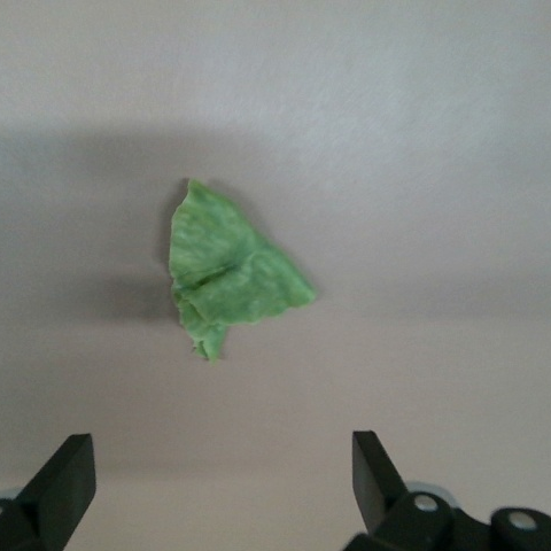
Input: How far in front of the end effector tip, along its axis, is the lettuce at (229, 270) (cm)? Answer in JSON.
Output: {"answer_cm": 14.2}
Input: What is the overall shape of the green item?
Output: Roughly triangular, with uneven edges
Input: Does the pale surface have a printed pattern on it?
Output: No, it is plain, with only soft shadows and light across it.
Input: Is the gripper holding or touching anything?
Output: No, its black jaws are open and not holding anything.
